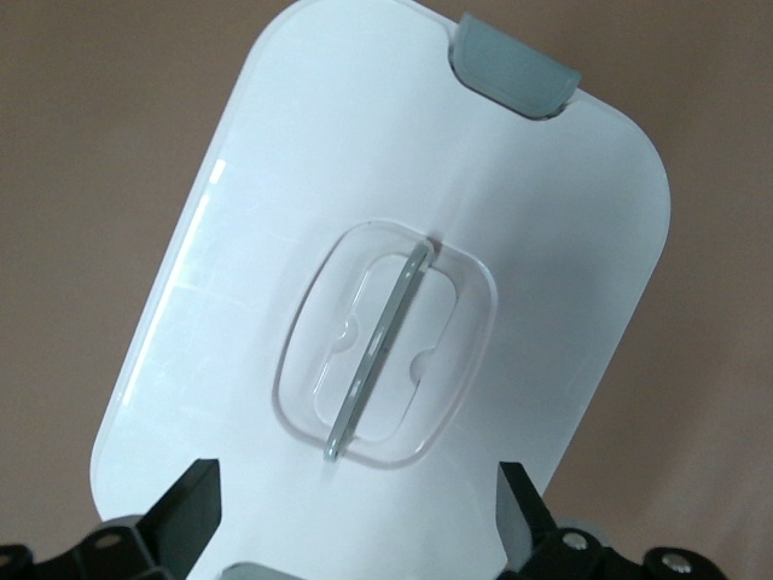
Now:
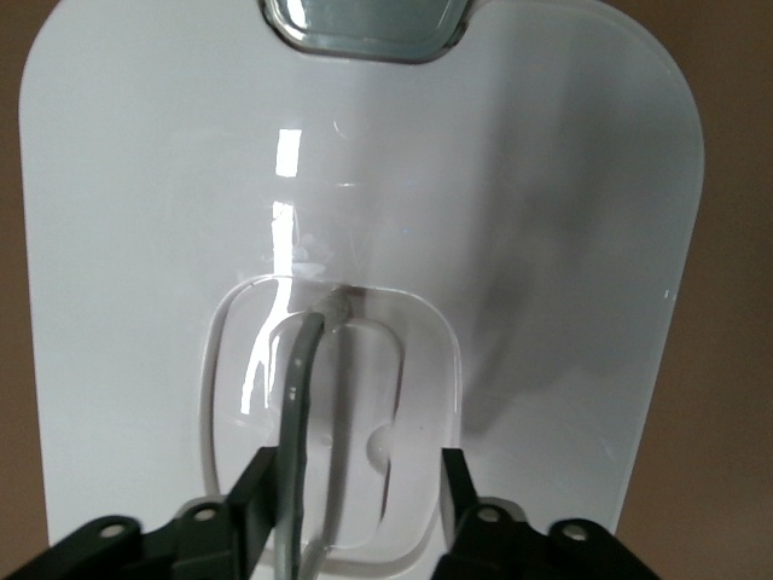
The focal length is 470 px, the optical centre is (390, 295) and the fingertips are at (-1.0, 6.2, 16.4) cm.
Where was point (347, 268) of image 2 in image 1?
[440, 230]
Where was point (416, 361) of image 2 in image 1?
[462, 311]
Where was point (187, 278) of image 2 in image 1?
[326, 204]
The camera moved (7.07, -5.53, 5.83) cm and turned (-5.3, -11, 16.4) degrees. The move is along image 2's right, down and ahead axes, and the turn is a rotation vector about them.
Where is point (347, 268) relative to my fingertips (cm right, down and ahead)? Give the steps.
Same point in image 1: (440, 230)
Lens distortion: small
Without the rotation = (440, 230) rotated by (5.3, 11, -16.4) degrees = (507, 157)
Disparity in x = 507 - 347 = 160 px
Pixels from centre = 507 - 390 = 117 px
Depth = (focal length * move right - pixels from centre * move ahead) / disparity = (470 * 7.07 - 117 * 5.83) / 160 = (3322.9 - 682.11) / 160 = 2640.79 / 160 = 16.5 cm
Right of the camera = (x - centre x) * depth / focal length = (347 - 390) * 16.5 / 470 = -1.5 cm
Down from the camera = (y - centre y) * depth / focal length = (268 - 295) * 16.5 / 470 = -0.9 cm
From the fingertips = (right, down, depth) - fingertips = (-1.5, -0.9, 16.5) - (-1.0, 6.2, 16.4) = (-0.5, -7.1, 0.1) cm
Between the fingers? no
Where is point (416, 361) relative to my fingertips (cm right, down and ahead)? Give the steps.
Same point in image 1: (462, 311)
Lens distortion: small
Without the rotation = (462, 311) rotated by (5.3, 11, -16.4) degrees = (553, 232)
Disparity in x = 553 - 416 = 137 px
Pixels from centre = 553 - 390 = 163 px
Depth = (focal length * move right - pixels from centre * move ahead) / disparity = (470 * 7.07 - 163 * 5.83) / 137 = (3322.9 - 950.29) / 137 = 2372.61 / 137 = 17.3 cm
Right of the camera = (x - centre x) * depth / focal length = (416 - 390) * 17.3 / 470 = 1.0 cm
Down from the camera = (y - centre y) * depth / focal length = (361 - 295) * 17.3 / 470 = 2.4 cm
From the fingertips = (right, down, depth) - fingertips = (1.0, 2.4, 17.3) - (-1.0, 6.2, 16.4) = (2.0, -3.8, 0.9) cm
Between the fingers? no
